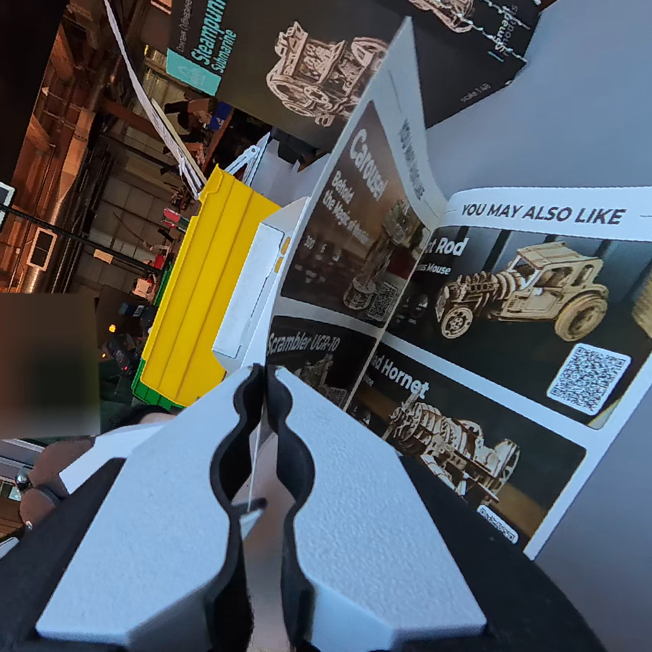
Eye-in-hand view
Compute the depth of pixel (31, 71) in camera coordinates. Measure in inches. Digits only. 180.0
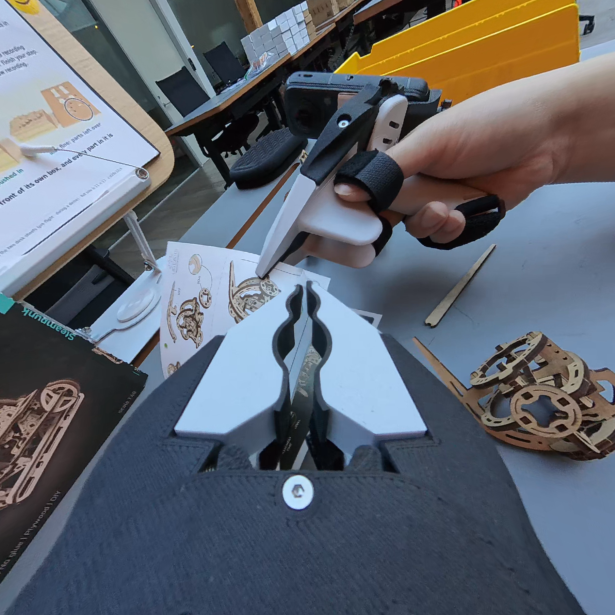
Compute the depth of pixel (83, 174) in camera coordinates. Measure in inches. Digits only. 10.5
